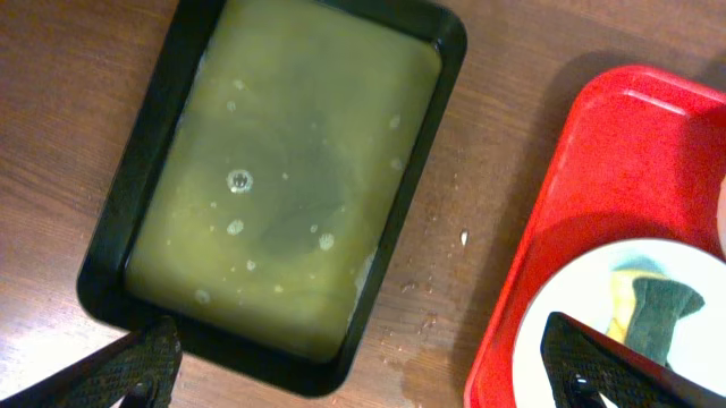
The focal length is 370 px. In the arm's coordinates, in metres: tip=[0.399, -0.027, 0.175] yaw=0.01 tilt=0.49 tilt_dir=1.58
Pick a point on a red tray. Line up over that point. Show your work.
Red tray: pixel (636, 173)
Where the gripper would land: (362, 257)
Gap right in the picture ≈ 0.209 m
Gap up in the picture ≈ 0.064 m
Picture right, in the arm's axes = (cos(yaw), sin(yaw)) = (cos(0.01), sin(0.01)) = (1.000, 0.010)
Picture up, in the arm's axes = (-sin(yaw), cos(yaw)) = (-0.010, 1.000)
Move = gap right · picture right + gap up · picture up = 0.209 · (1.000, 0.010) + 0.064 · (-0.010, 1.000) = (0.208, 0.066) m
Goal = tip + move = (0.399, -0.027) + (0.208, 0.066) = (0.607, 0.039) m
Distance to move = √(0.208² + 0.066²) = 0.218 m
Lined up to begin with (within 0.02 m)? 0.218 ≥ 0.02, so no
